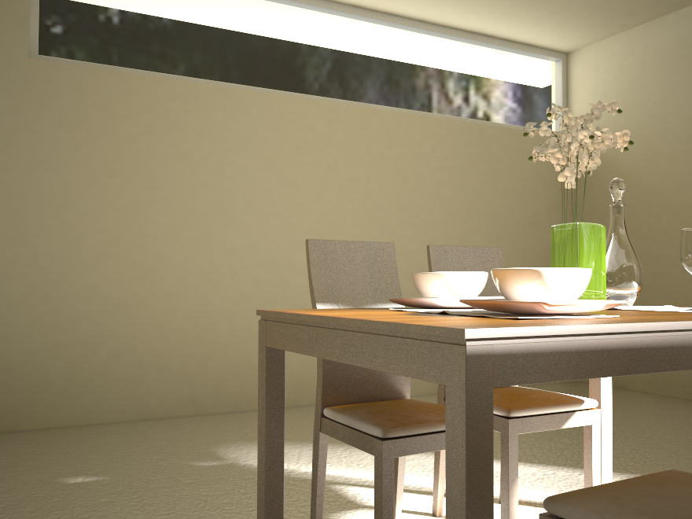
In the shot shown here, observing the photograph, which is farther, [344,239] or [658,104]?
[658,104]

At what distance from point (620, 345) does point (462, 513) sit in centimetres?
46

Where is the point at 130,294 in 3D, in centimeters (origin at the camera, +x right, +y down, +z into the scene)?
(-136, 22, 442)

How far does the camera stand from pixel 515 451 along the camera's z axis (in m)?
2.20

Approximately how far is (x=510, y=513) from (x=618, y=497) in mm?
1010

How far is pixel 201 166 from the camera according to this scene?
466 cm

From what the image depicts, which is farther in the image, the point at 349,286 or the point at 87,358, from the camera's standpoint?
the point at 87,358

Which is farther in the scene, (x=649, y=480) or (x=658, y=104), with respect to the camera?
(x=658, y=104)

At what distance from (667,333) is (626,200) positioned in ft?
15.4

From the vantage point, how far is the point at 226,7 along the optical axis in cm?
490

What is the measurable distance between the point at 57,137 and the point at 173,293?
3.88ft

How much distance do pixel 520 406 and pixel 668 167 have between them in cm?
389

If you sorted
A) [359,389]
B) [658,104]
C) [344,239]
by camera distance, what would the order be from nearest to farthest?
[359,389]
[344,239]
[658,104]

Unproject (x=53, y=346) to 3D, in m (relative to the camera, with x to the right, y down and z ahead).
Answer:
(-1.74, 0.52, 4.21)

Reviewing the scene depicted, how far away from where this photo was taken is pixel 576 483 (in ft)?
9.90

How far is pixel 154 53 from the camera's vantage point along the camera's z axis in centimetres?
466

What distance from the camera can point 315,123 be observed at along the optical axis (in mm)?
5060

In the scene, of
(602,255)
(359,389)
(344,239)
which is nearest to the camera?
(602,255)

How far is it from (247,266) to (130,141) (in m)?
1.10

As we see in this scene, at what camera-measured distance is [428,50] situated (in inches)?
224

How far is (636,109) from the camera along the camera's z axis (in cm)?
567

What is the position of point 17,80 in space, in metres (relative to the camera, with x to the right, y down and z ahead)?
(-1.93, -1.05, 4.17)

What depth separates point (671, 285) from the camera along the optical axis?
17.5ft
